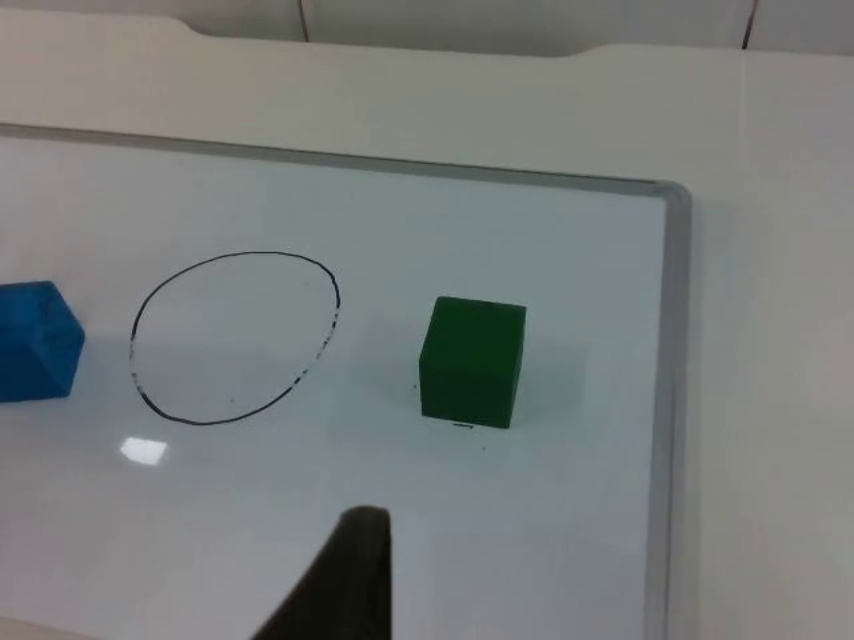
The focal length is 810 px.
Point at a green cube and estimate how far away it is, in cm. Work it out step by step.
Pixel: (470, 363)
Opposite edges: (461, 422), (478, 302)
Apparent span = √((478 − 461)² + (422 − 302)²) = 121 px
Physical span ≈ 6.6 cm
Depth = focal length × physical span / apparent span = 810 × 6.6 / 121 = 44.2 cm
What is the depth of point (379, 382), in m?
0.469
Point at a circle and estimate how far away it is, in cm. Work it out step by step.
Pixel: (244, 320)
Opposite edges: (131, 338), (331, 338)
Apparent span = 331 − 131 = 200 px
Physical span ≈ 12.4 cm
Depth = focal length × physical span / apparent span = 810 × 12.4 / 200 = 50.2 cm
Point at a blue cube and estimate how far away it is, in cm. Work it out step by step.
Pixel: (43, 336)
Opposite edges: (42, 282), (42, 398)
Apparent span = 398 − 282 = 116 px
Physical span ≈ 6.7 cm
Depth = focal length × physical span / apparent span = 810 × 6.7 / 116 = 46.8 cm
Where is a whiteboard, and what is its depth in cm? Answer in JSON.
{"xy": [150, 526], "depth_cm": 41.6}
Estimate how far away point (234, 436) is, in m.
0.449
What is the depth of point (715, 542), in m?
0.395
